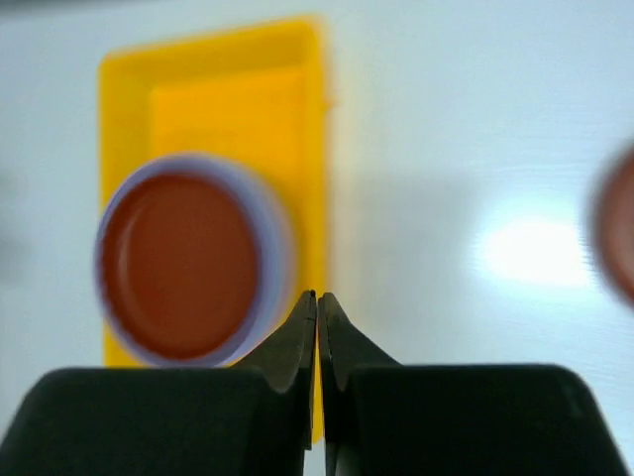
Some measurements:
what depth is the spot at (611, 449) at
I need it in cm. about 3.0 centimetres
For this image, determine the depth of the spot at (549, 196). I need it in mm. about 324 millimetres
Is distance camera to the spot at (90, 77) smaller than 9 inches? no
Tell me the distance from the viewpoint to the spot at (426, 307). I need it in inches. about 14.1 inches
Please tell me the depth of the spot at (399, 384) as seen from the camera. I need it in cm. about 3.3 centimetres
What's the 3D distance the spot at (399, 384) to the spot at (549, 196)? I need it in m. about 0.347 metres
